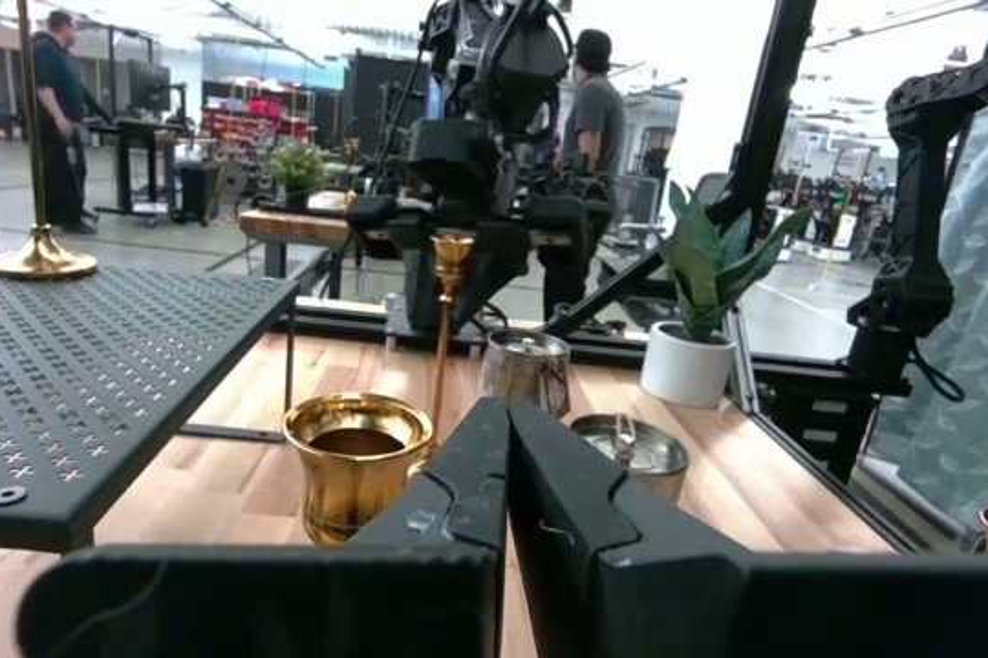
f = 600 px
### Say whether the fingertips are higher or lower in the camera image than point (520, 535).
Higher.

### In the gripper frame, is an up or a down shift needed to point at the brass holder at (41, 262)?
Down.

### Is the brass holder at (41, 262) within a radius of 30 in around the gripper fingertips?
Yes.

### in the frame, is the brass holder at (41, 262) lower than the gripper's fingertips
No.

